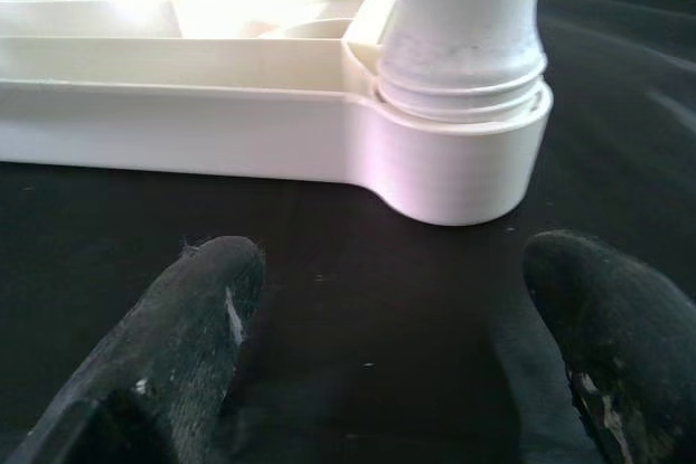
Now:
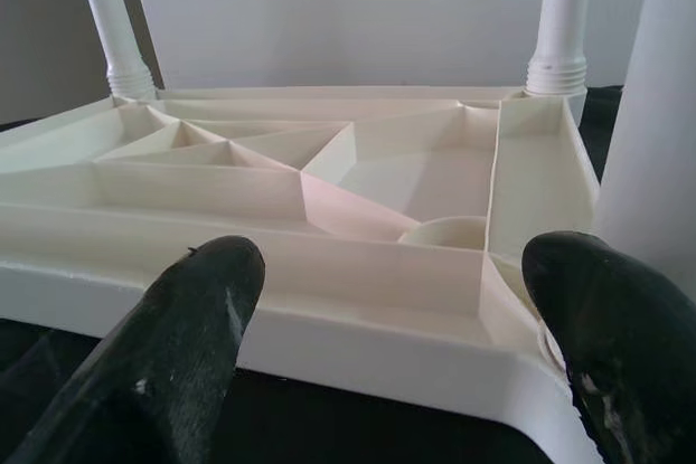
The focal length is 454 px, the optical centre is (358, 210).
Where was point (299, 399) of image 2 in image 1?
[161, 187]
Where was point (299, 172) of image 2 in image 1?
[172, 0]
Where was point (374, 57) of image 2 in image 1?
out of view
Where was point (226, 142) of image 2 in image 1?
out of view
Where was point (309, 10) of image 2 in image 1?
out of view
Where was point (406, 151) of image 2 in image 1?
[303, 0]
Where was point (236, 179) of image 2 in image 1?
[107, 13]
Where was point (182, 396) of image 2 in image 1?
on the gripper
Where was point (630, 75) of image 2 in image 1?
out of view
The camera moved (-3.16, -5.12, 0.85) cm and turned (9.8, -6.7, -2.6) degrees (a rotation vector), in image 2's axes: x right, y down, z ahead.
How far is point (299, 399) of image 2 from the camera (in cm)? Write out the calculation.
Same point in image 1: (161, 187)
Lens distortion: small
Corrected for the turn = (161, 187) rotated by (-9.8, 6.7, 2.6) degrees = (220, 257)
Parallax in y = 257 − 399 = -142 px
Pixels from centre = 257 − 210 = 47 px
Depth = (focal length × move down − pixels from centre × move ahead) ÷ parallax = (454 × (-5.12) − 47 × 0.85) ÷ (-142) = (-2324.48 − 39.95) ÷ (-142) = -2364.43 ÷ (-142) = 16.7 cm
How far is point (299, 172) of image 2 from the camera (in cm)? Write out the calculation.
Same point in image 1: (172, 0)
Lens distortion: small
Corrected for the turn = (172, 0) rotated by (-9.8, 6.7, 2.6) degrees = (248, 88)
Parallax in y = 88 − 172 = -84 px
Pixels from centre = 88 − 210 = -122 px
Depth = (focal length × move down − pixels from centre × move ahead) ÷ parallax = (454 × (-5.12) − (-122) × 0.85) ÷ (-84) = (-2324.48 − (-103.7)) ÷ (-84) = -2220.78 ÷ (-84) = 26.4 cm
